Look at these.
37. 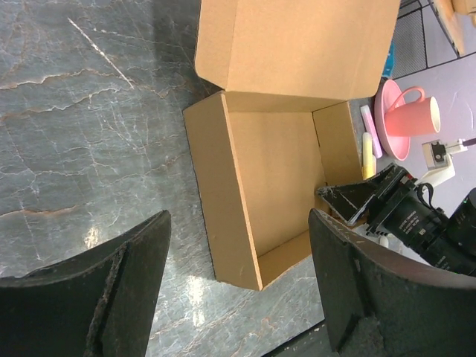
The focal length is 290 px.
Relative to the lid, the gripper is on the left.
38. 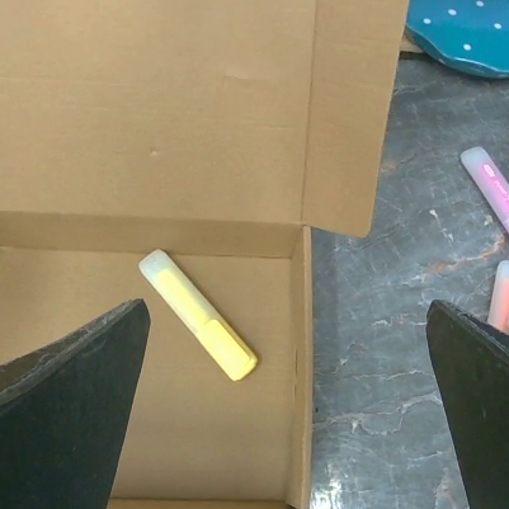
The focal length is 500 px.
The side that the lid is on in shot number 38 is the left.
